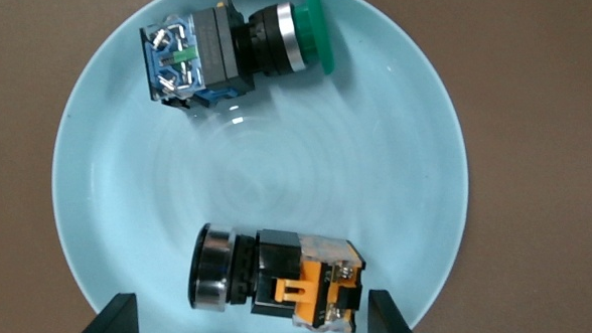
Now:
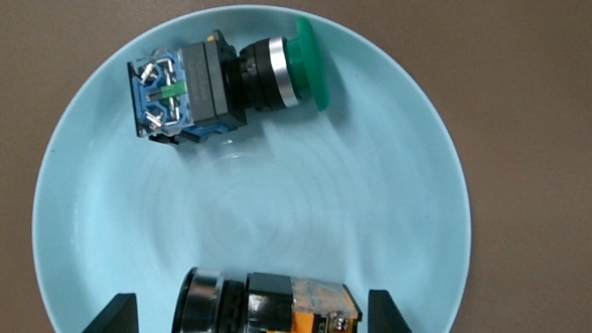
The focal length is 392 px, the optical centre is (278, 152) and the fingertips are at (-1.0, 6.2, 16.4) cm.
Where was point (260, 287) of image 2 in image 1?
[270, 241]
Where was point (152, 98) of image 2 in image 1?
[164, 62]
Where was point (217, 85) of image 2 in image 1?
[228, 49]
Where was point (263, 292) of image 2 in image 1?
[273, 244]
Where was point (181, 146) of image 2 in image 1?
[192, 110]
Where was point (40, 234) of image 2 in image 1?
[60, 195]
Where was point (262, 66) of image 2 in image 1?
[270, 31]
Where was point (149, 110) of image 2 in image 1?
[162, 74]
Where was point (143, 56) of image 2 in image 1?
[154, 23]
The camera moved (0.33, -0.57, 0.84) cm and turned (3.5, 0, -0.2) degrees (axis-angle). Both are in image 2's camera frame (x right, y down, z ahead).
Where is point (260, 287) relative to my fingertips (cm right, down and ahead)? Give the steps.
In image 1: (270, 241)
Lens distortion: small, but the point shifts too little to triangulate reliably
Depth by eye ≈ 14.7 cm
Right of the camera = (x - centre x) × depth / focal length = (260 - 278) × 14.7 / 392 = -0.7 cm
Down from the camera = (y - centre y) × depth / focal length = (287 - 152) × 14.7 / 392 = 5.1 cm
From the fingertips = (right, down, depth) - fingertips = (-0.7, 5.1, 14.7) - (-1.0, 6.2, 16.4) = (0.3, -1.1, -1.7) cm
Is that point where the fingertips would close? maybe
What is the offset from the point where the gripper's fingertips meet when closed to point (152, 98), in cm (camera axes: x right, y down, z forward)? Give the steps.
In image 1: (164, 62)
Lens distortion: small
With the camera's turn undone = (164, 62) rotated by (-3.5, 0, 0.2) degrees = (166, 86)
Parallax in x = 166 - 152 = 14 px
Pixels from centre = 166 - 278 = -112 px
Depth = (focal length × move right - pixels from centre × move ahead) / parallax = (392 × 0.33 - (-112) × 0.84) / 14 = (129.36 - (-94.08)) / 14 = 223.44 / 14 = 16.0 cm
Right of the camera = (x - centre x) × depth / focal length = (152 - 278) × 16.0 / 392 = -5.1 cm
Down from the camera = (y - centre y) × depth / focal length = (98 - 152) × 16.0 / 392 = -2.2 cm
From the fingertips = (right, down, depth) - fingertips = (-5.1, -2.2, 16.0) - (-1.0, 6.2, 16.4) = (-4.1, -8.4, -0.4) cm
Is that point where the fingertips would close? no
